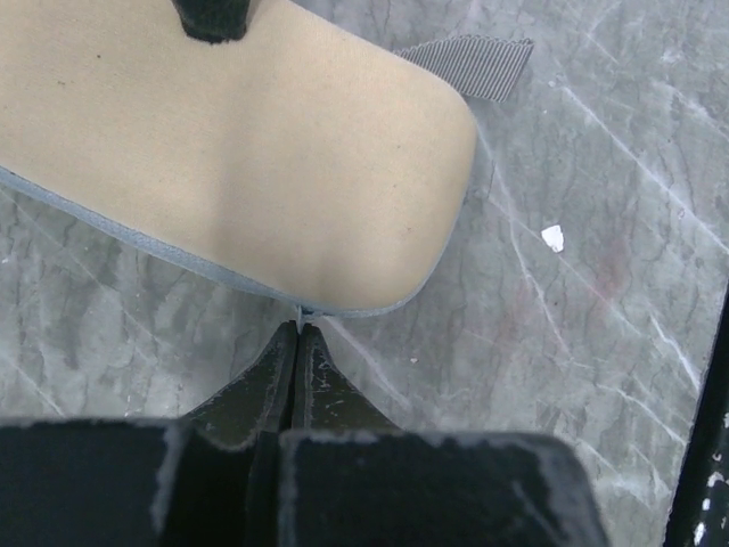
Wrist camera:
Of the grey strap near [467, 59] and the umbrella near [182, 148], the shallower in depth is the umbrella.
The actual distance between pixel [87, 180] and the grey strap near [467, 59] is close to 5.5 inches.
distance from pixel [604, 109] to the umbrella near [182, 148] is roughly 6.4 inches
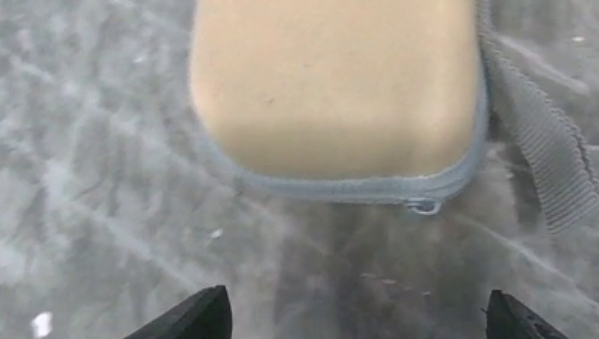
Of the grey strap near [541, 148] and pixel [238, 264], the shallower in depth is the grey strap near [541, 148].
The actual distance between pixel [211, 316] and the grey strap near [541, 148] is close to 3.7 inches.
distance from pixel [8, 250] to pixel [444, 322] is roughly 5.4 inches
